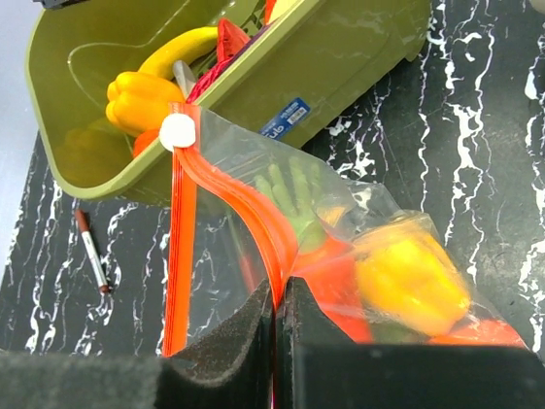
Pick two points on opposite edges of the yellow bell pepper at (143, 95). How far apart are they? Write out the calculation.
Actual size ≈ 7.4 cm
Opposite edges: (114, 126), (161, 77)
Apparent size = √((161 - 114)² + (126 - 77)²) = 68 px
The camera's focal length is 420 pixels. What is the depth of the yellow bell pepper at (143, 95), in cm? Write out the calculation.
Distance from the camera = focal length × actual size / apparent size = 420 × 7.4 / 68 = 45.7 cm
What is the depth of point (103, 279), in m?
0.558
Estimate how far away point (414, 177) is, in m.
0.392
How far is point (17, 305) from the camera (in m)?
0.649
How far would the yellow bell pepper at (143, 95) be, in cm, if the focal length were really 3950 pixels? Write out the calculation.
Distance from the camera = focal length × actual size / apparent size = 3950 × 7.4 / 68 = 429.9 cm
